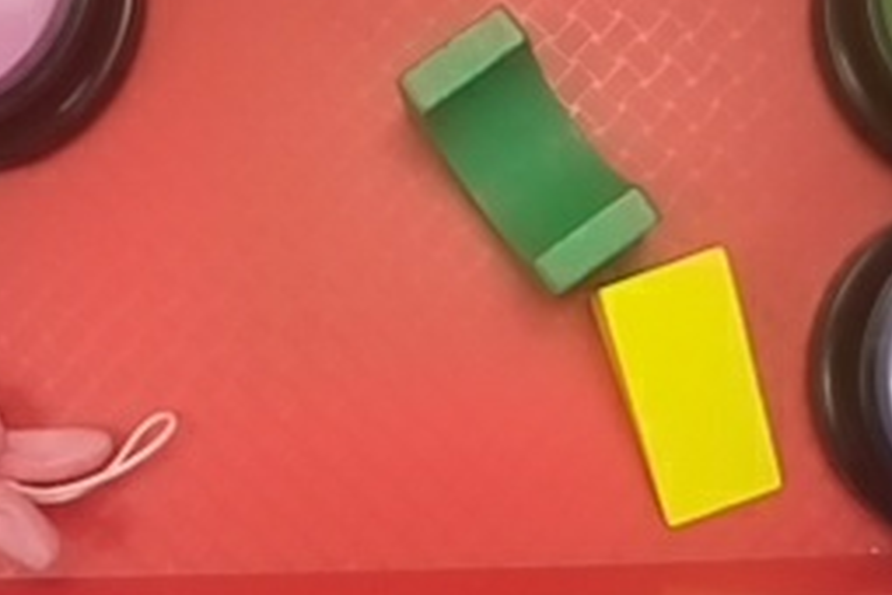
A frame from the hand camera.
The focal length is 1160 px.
- How far into the scene is the block, counting from the camera?
- From the look of it, the block is 270 millimeters from the camera.
- Before I do anything, I need to know how wide the block is.
- The block is approximately 30 millimeters in width.
- Give me a length estimate for the block.
- The longest measurement of the block is around 60 millimeters.
